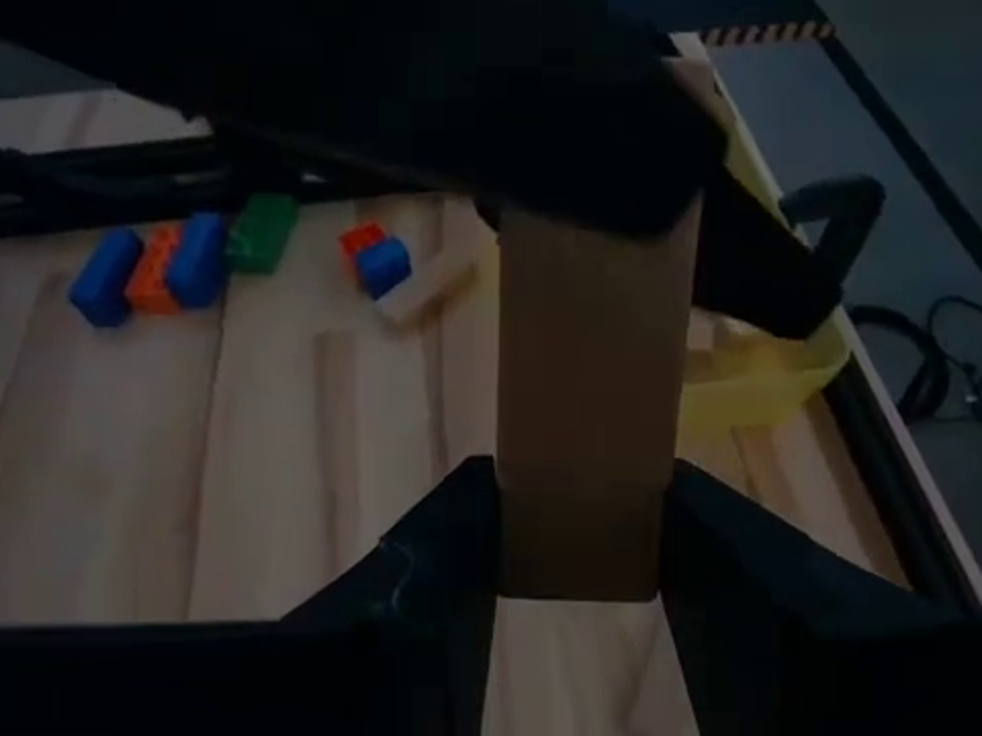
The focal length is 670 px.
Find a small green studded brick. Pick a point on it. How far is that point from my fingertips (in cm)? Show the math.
Where the fingertips would meet: at (580, 484), depth: about 10.9 cm
Small green studded brick: at (260, 232), depth: about 48.6 cm
Ahead = object depth - fingertip depth = 48.6 - 10.9 = 37.7 cm
Right of the fingertips: about -19.7 cm
Down from the fingertips: about -12.0 cm
Total distance = sqrt(ahead^2 + right^2 + down^2) = sqrt(37.7^2 + (-19.7)^2 + (-12.0)^2) = 44.2 cm
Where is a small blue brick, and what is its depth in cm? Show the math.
Position in the image: (97, 293)
Edge pixels: (95, 326), (113, 231)
Size in the image = sqrt((113 - 95)^2 + (326 - 231)^2) = 97 px
Physical size: about 6.8 cm
Depth = focal length * physical size / size in the image = 670 * 6.8 / 97 = 47.0 cm
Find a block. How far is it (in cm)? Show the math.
Position in the image: (197, 266)
Edge pixels: (196, 215), (196, 307)
Size in the image = 307 - 215 = 92 px
Physical size: about 6.8 cm
Depth = focal length * physical size / size in the image = 670 * 6.8 / 92 = 49.5 cm
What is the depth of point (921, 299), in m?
1.56
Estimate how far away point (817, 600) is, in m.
0.06
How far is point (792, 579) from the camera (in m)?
0.07
